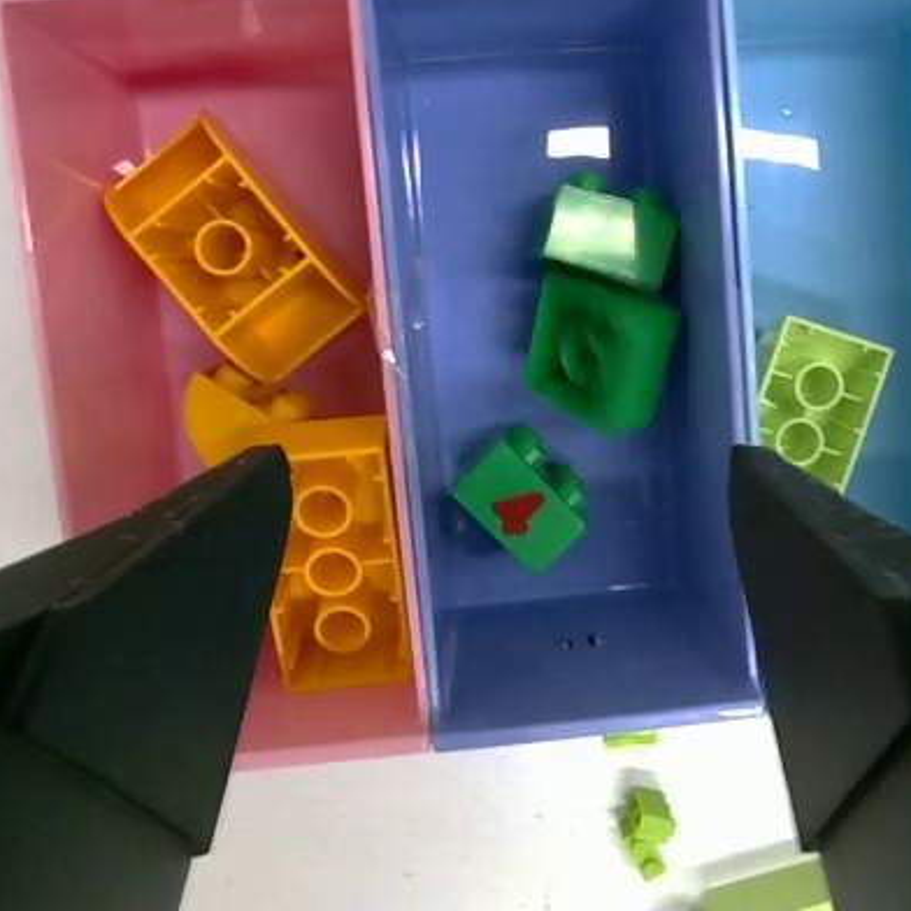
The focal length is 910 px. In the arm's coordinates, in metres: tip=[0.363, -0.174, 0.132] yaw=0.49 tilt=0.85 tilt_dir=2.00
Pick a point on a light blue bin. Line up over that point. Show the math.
Light blue bin: pixel (891, 63)
Spot straight below the gripper: (491, 407)
Error right in the picture ≈ 0.115 m
Error up in the picture ≈ 0.097 m
Picture right, in the arm's axes = (cos(yaw), sin(yaw)) = (cos(0.49), sin(0.49)) = (0.882, 0.471)
Picture up, in the arm's axes = (-sin(yaw), cos(yaw)) = (-0.471, 0.882)
Move = error right × picture right + error up × picture up = 0.115 × (0.882, 0.471) + 0.097 × (-0.471, 0.882) = (0.056, 0.140) m
Target = tip + move = (0.363, -0.174) + (0.056, 0.140) = (0.419, -0.034) m
Length of the move = √(0.056² + 0.140²) = 0.151 m
Lined up already (within 0.02 m)? 0.151 ≥ 0.02, so no
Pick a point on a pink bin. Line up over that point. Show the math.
Pink bin: pixel (110, 68)
Spot straight below the gripper: (491, 407)
Error right in the picture ≈ -0.096 m
Error up in the picture ≈ 0.090 m
Picture right, in the arm's axes = (cos(yaw), sin(yaw)) = (cos(0.49), sin(0.49)) = (0.882, 0.471)
Picture up, in the arm's axes = (-sin(yaw), cos(yaw)) = (-0.471, 0.882)
Move = error right × picture right + error up × picture up = -0.096 × (0.882, 0.471) + 0.090 × (-0.471, 0.882) = (-0.127, 0.034) m
Target = tip + move = (0.363, -0.174) + (-0.127, 0.034) = (0.236, -0.140) m
Length of the move = √((-0.127)² + 0.034²) = 0.131 m
Lined up already (within 0.02 m)? 0.131 ≥ 0.02, so no
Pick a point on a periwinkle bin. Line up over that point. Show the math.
Periwinkle bin: pixel (524, 73)
Spot straight below the gripper: (491, 407)
Error right in the picture ≈ 0.011 m
Error up in the picture ≈ 0.094 m
Picture right, in the arm's axes = (cos(yaw), sin(yaw)) = (cos(0.49), sin(0.49)) = (0.882, 0.471)
Picture up, in the arm's axes = (-sin(yaw), cos(yaw)) = (-0.471, 0.882)
Move = error right × picture right + error up × picture up = 0.011 × (0.882, 0.471) + 0.094 × (-0.471, 0.882) = (-0.035, 0.088) m
Target = tip + move = (0.363, -0.174) + (-0.035, 0.088) = (0.328, -0.086) m
Length of the move = √((-0.035)² + 0.088²) = 0.095 m
Lined up already (within 0.02 m)? 0.095 ≥ 0.02, so no
